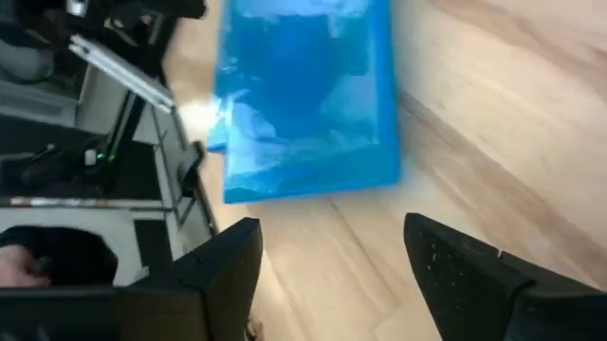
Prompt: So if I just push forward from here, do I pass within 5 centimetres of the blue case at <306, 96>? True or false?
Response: true

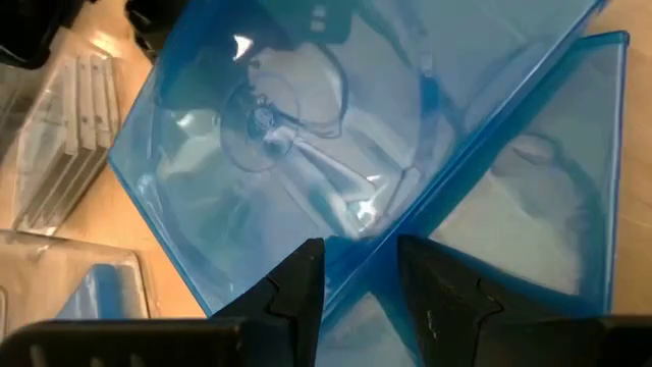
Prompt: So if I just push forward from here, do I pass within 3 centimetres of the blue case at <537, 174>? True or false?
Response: false

